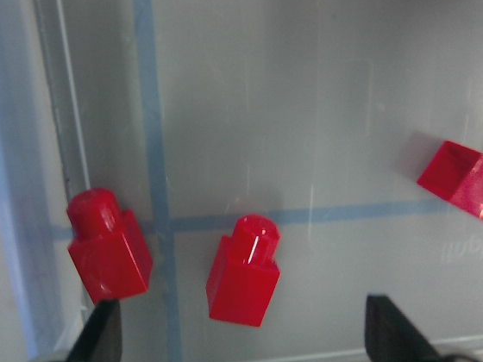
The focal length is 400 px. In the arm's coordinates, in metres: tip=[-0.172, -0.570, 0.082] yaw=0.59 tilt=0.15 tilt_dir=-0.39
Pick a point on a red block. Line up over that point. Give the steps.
Red block: at (244, 276)
Where the gripper would land: (218, 222)
Gap right in the image ≈ 0.010 m
Gap up in the image ≈ -0.016 m
Image right, in the arm's axes = (cos(yaw), sin(yaw)) = (cos(0.59), sin(0.59)) = (0.831, 0.556)
Image up, in the arm's axes = (-sin(yaw), cos(yaw)) = (-0.556, 0.831)
Move = gap right × image right + gap up × image up = 0.010 × (0.831, 0.556) + (-0.016) × (-0.556, 0.831) = (0.017, -0.008) m
Goal = tip + move = (-0.172, -0.570) + (0.017, -0.008) = (-0.155, -0.578) m
Length of the move = √(0.017² + (-0.008)²) = 0.019 m
Lined up to begin with (within 0.02 m)? 0.019 < 0.02, so yes
